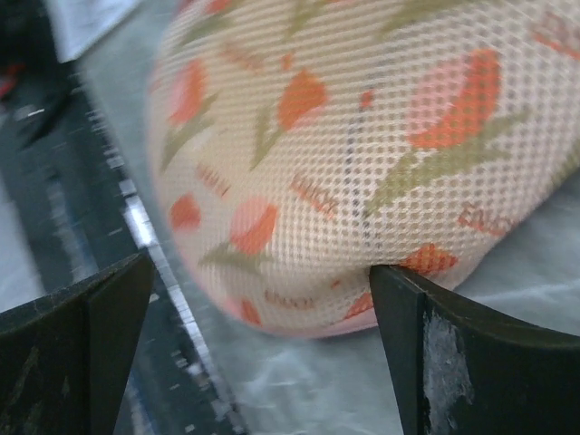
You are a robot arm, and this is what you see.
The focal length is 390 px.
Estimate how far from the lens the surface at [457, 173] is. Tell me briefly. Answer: Roughly 5 in.
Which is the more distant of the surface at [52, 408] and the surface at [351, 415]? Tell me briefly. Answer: Farther: the surface at [351, 415]
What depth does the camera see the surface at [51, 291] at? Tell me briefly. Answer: About 11 in from the camera.
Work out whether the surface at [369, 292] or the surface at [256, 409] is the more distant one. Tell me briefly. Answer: the surface at [256, 409]
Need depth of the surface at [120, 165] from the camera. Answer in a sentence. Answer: I'd estimate 10 in.
